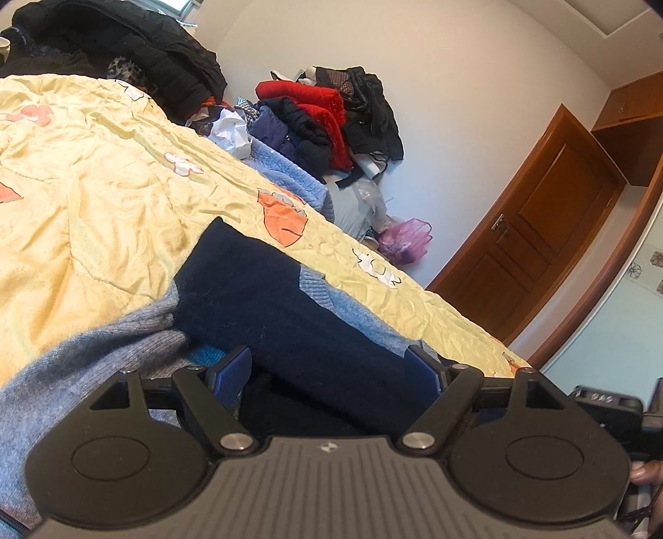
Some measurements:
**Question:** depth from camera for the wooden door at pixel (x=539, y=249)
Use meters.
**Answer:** about 1.978 m

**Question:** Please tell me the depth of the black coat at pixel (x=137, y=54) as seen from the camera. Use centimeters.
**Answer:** about 44.6 cm

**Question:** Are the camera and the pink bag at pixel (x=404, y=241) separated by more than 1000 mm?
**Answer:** yes

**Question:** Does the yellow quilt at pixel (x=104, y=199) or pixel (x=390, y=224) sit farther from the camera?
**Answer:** pixel (x=390, y=224)

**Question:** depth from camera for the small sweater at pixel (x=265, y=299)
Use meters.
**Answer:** about 0.233 m

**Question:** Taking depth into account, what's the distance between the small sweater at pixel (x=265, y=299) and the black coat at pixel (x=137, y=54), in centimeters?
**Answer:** about 65.5 cm

